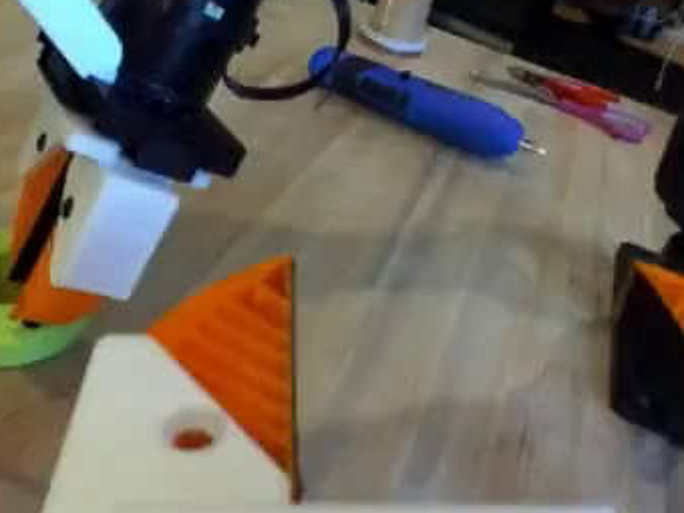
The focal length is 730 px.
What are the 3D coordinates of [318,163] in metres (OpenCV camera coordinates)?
(-0.019, -0.073, 0.578)

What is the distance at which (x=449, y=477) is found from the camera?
0.36 metres

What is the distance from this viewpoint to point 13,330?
0.33 metres

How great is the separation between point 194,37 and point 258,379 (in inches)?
7.18

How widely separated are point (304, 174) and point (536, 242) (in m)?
0.18

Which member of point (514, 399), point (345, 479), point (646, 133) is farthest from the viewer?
point (646, 133)

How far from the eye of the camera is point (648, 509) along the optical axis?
38.4 centimetres

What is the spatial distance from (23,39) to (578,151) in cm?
53.2

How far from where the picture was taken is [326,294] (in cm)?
44.9

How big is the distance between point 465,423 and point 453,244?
0.572 ft

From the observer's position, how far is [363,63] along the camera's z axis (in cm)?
68.0

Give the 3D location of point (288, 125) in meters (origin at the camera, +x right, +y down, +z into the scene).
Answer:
(-0.046, -0.111, 0.619)

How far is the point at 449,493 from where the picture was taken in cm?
35.5

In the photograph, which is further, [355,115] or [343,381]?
[355,115]

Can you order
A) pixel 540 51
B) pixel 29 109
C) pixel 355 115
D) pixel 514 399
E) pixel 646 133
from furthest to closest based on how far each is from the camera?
1. pixel 540 51
2. pixel 646 133
3. pixel 355 115
4. pixel 29 109
5. pixel 514 399

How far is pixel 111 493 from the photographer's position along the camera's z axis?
0.321 feet

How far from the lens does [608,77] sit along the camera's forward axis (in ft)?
6.15

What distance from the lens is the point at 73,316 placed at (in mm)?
320

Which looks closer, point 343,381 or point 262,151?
point 343,381

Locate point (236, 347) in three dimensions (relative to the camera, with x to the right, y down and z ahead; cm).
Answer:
(-1.9, 1.6, 13.2)

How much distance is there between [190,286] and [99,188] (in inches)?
6.06

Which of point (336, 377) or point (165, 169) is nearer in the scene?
point (165, 169)

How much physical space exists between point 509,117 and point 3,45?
43.8 centimetres
